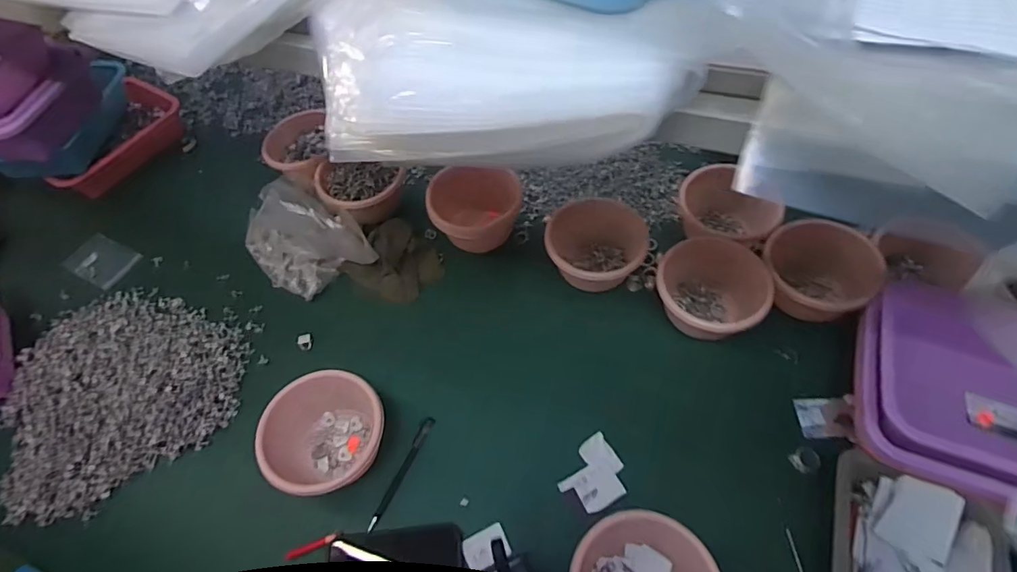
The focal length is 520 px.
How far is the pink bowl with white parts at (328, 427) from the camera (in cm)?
65.5
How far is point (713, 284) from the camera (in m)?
0.708
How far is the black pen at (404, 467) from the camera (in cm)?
67.5
